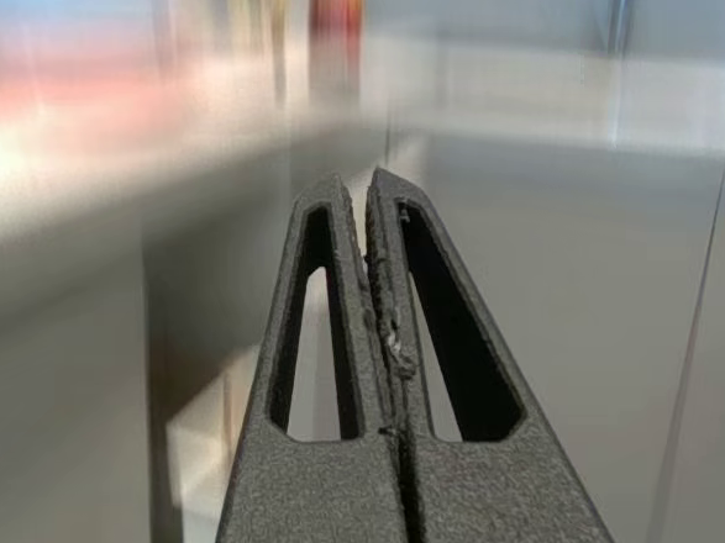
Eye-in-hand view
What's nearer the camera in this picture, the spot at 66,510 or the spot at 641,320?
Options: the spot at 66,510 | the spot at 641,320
the spot at 66,510
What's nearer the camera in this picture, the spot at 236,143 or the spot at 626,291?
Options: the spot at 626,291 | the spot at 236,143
the spot at 236,143
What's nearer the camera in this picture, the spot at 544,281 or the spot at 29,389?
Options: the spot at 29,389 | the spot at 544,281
the spot at 29,389
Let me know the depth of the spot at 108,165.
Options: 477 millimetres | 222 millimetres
477 millimetres
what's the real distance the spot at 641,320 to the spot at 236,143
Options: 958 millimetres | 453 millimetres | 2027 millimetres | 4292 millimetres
453 millimetres
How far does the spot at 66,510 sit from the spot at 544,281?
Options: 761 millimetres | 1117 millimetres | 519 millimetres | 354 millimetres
519 millimetres
